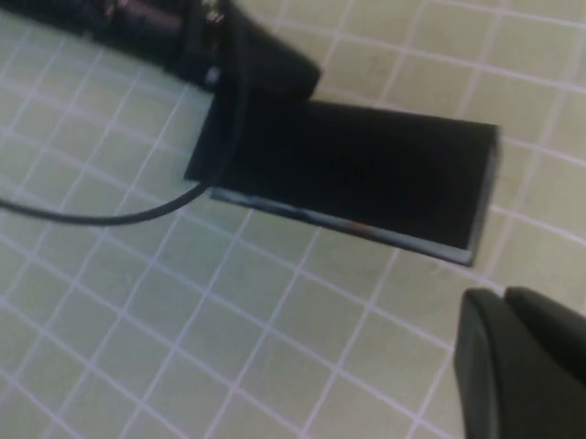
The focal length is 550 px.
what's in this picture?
a flat black rectangular object sits on a light tiled surface, with a dark cable and black machine parts reaching in from the edges.

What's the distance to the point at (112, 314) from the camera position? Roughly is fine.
approximately 15in

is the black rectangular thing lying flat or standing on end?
it's lying flat on the tiled surface.

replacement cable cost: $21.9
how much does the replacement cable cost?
$21.9

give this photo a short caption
a black rectangular object rests on pale square tiles with dark gripper parts at the edges.

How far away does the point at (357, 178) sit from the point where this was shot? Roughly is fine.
approximately 12in

